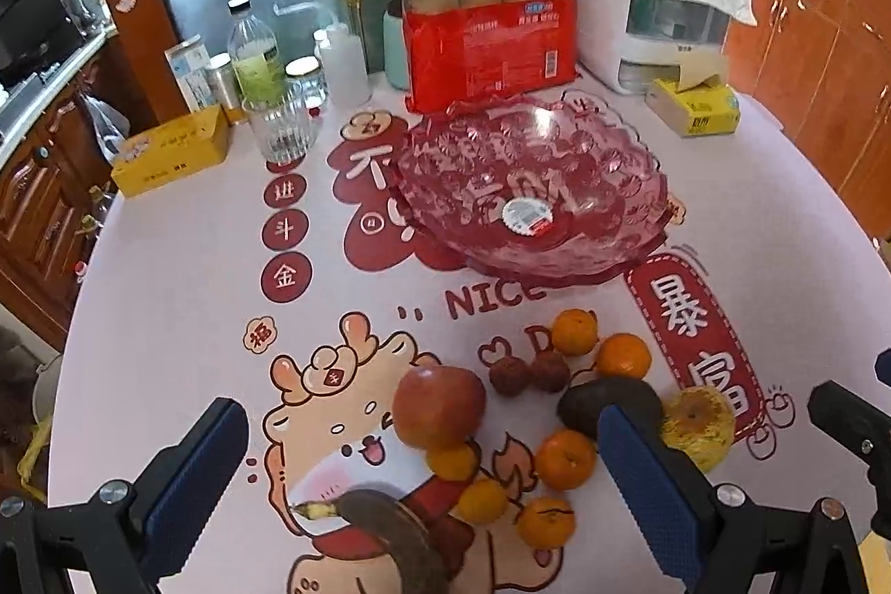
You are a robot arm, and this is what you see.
**Question:** With image rows numbered from the top starting at zero, is the row number of the red apple smaller than that of the browned banana?
(A) no
(B) yes
**Answer:** (B)

**Question:** Is the claim 'the yellow tissue box at column 188, row 144 is not on the right side of the photo' correct?
(A) yes
(B) no
**Answer:** (A)

**Question:** If this image were displayed mirrored, would the yellow tissue box at column 188, row 144 show up on the left or right half?
(A) right
(B) left
**Answer:** (A)

